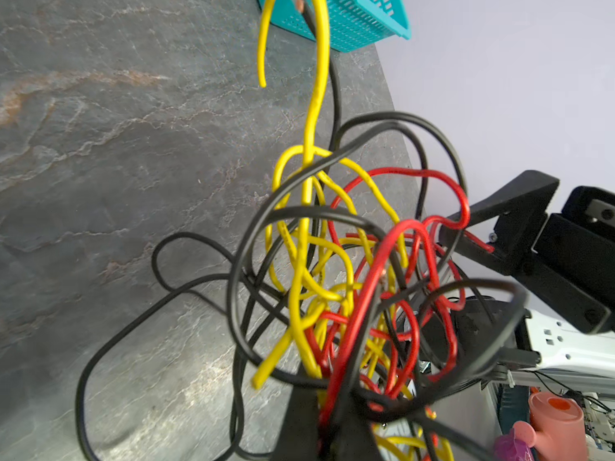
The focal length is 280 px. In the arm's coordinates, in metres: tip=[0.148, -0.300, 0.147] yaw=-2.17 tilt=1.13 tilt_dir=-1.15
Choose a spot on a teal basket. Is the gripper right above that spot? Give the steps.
Teal basket: pixel (356, 17)
Where the gripper would land: (155, 365)
Error right in the picture ≈ 0.126 m
Error up in the picture ≈ 0.367 m
Picture right, in the arm's axes = (cos(yaw), sin(yaw)) = (cos(-2.17), sin(-2.17)) = (-0.564, -0.826)
Picture up, in the arm's axes = (-sin(yaw), cos(yaw)) = (0.826, -0.564)
Move = error right · picture right + error up · picture up = 0.126 · (-0.564, -0.826) + 0.367 · (0.826, -0.564) = (0.232, -0.311) m
New position = tip + move = (0.148, -0.300) + (0.232, -0.311) = (0.380, -0.611) m
Distance to move = √(0.232² + (-0.311)²) = 0.388 m
Lined up (within 0.02 m)? 0.388 ≥ 0.02, so no
